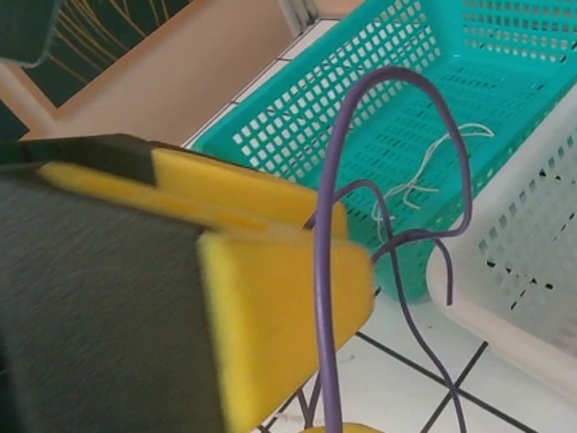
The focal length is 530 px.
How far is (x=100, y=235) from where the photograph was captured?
0.080 m

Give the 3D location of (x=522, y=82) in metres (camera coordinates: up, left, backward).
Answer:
(0.132, -0.232, -0.521)

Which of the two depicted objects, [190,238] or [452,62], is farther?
[452,62]

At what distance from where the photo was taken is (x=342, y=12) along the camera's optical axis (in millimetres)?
845

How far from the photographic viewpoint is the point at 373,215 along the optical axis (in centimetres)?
46.0

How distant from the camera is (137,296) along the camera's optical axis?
8.1cm

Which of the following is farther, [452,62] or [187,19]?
[187,19]

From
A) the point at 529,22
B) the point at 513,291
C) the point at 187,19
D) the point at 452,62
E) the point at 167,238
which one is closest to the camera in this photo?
the point at 167,238

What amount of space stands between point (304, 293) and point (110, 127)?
0.722 metres

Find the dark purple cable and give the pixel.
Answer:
(324,305)

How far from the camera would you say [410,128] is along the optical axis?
545 mm

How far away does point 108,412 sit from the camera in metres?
0.083

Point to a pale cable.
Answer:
[417, 175]

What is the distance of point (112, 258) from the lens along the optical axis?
8.0 cm

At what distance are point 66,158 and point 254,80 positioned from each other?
0.664 m

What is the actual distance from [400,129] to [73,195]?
49.9 cm

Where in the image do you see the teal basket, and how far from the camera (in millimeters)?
(541,10), 492 millimeters

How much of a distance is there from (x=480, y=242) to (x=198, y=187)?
0.199 m

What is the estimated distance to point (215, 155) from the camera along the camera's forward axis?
1.629 ft

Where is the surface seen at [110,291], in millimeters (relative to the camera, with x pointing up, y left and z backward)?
(-11, 26, -81)
